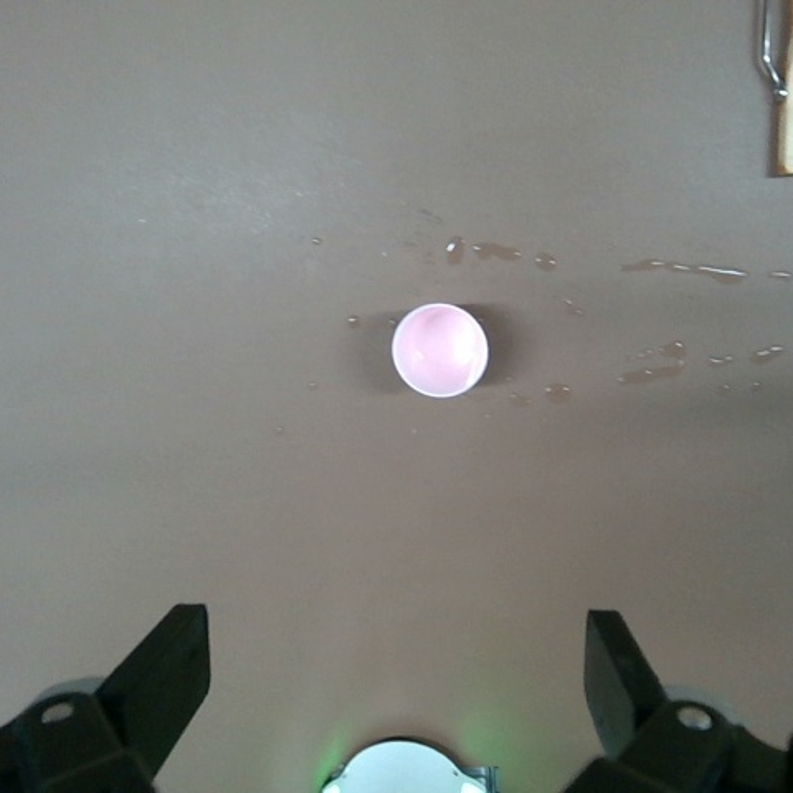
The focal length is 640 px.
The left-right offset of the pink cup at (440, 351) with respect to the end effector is 0.010 m right.
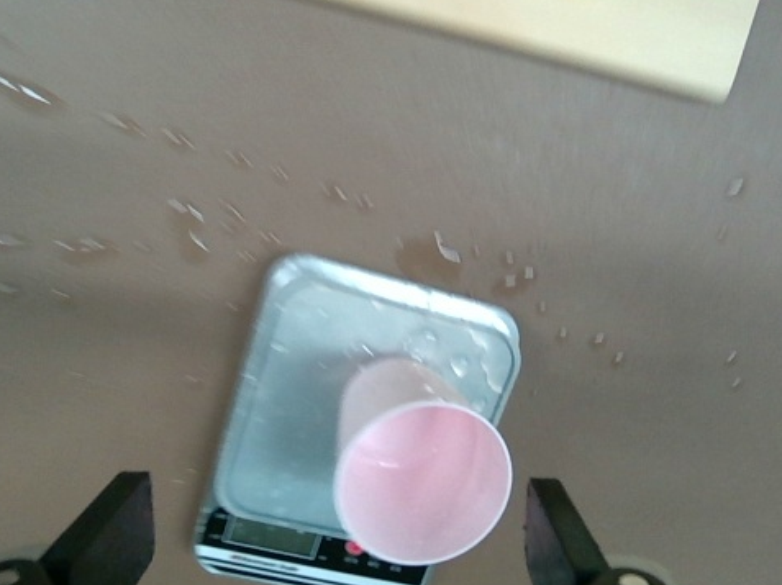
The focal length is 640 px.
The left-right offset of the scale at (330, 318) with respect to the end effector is 0.016 m left.
